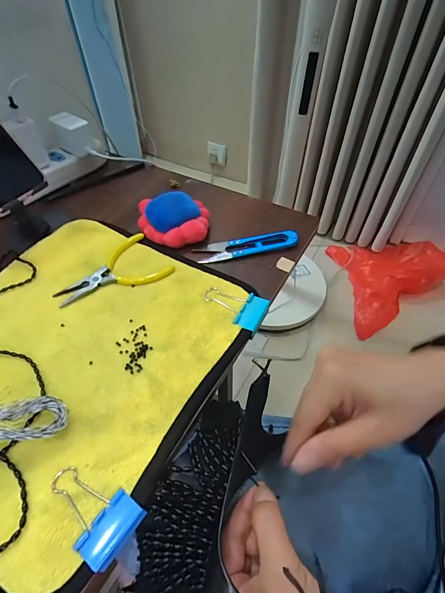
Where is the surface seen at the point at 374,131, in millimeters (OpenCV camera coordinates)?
(460, -501, 984)

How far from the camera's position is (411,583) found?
28.5 centimetres

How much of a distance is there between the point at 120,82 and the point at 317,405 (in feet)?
4.950

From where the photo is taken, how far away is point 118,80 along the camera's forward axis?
4.256ft

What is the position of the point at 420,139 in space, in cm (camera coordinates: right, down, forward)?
(54.9, -43.4, 89.9)

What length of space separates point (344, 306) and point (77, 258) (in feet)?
2.787

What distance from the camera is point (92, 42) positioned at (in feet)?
3.885

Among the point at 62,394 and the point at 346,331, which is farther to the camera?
the point at 346,331

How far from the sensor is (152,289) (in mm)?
335

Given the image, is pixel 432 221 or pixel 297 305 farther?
pixel 432 221

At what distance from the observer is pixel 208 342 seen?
296 mm

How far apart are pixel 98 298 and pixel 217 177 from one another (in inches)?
52.22

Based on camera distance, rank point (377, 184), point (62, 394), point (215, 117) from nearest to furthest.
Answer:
1. point (62, 394)
2. point (377, 184)
3. point (215, 117)

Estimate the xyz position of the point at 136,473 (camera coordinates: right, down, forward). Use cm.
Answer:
(-6.1, 12.5, 22.9)

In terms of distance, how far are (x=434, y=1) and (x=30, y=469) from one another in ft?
3.347

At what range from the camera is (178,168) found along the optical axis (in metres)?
1.629

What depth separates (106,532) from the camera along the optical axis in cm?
20.9

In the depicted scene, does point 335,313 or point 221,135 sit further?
point 221,135

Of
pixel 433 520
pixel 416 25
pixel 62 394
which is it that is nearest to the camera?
pixel 62 394

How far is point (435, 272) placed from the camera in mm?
960

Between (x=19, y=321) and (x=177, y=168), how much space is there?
4.857ft

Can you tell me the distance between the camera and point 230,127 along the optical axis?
125.8 cm

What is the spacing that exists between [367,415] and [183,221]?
0.270 metres
